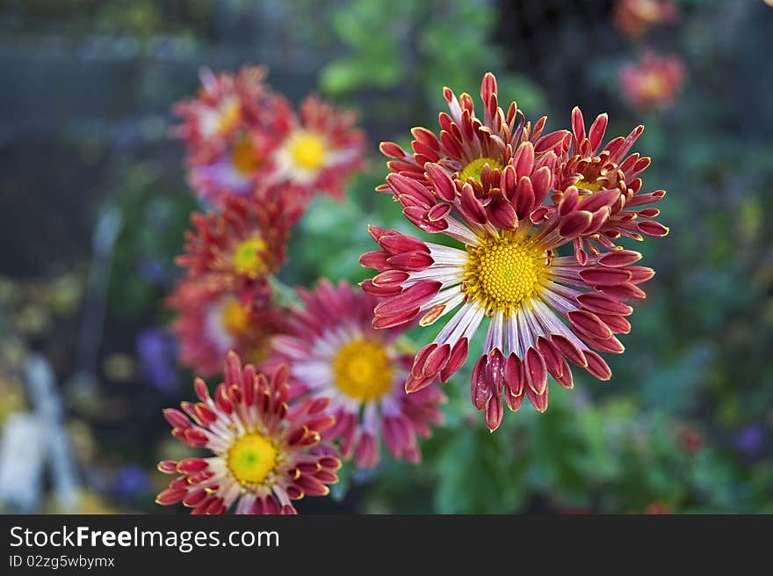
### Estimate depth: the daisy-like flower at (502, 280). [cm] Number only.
20.4

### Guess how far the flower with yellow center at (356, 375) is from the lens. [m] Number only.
0.260

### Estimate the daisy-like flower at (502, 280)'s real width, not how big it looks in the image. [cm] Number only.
5.4

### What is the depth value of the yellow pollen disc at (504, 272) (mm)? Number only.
203

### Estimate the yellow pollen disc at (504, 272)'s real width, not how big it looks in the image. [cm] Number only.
1.7

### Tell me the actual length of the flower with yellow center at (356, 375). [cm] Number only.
4.9

